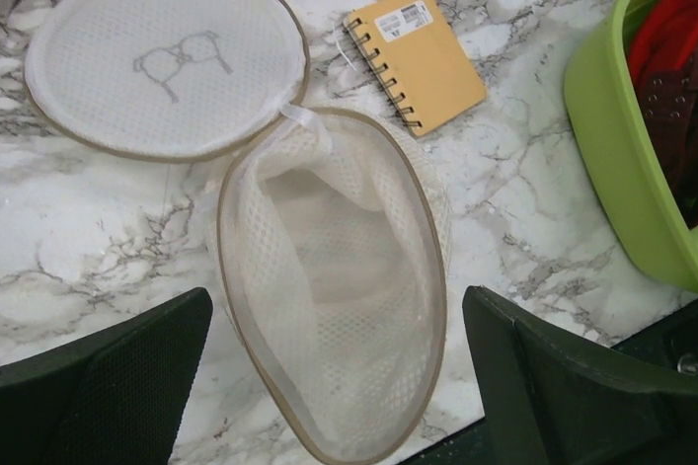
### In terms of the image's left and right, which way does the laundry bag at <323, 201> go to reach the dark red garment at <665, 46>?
right

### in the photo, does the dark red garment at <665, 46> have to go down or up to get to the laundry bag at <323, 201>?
down

